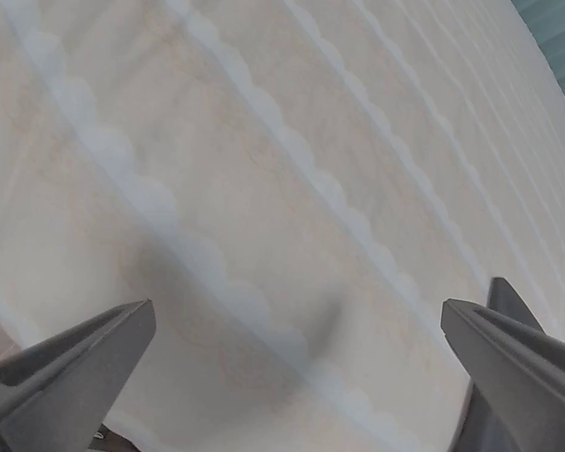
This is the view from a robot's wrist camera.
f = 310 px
camera-to-pixel 386,397 distance: 17.3 centimetres
nearer to lens (pixel 143,216 / pixel 471,251): pixel 143,216
sensor-to-pixel 519,196 distance: 32.9 centimetres
pixel 203,393 z-depth: 12.5 centimetres
3D distance between pixel 519,196 and pixel 203,393: 39.5 centimetres
